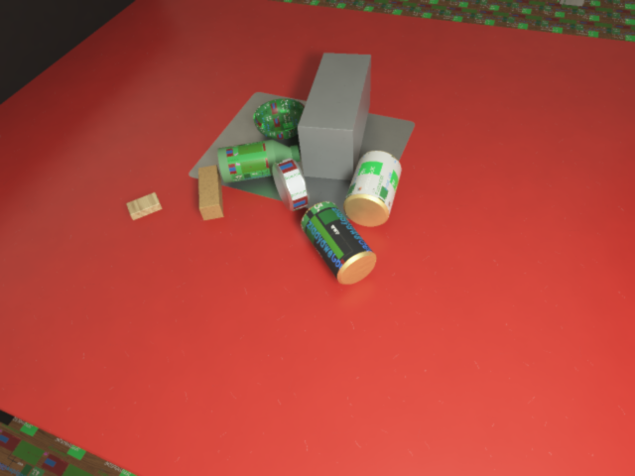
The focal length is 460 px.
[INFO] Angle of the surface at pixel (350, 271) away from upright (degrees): 1 degree
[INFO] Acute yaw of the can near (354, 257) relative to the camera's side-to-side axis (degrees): 61 degrees
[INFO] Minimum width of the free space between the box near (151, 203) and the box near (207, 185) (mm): 73 millimeters
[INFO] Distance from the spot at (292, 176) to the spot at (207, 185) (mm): 165 millimeters
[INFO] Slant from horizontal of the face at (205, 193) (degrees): 0 degrees
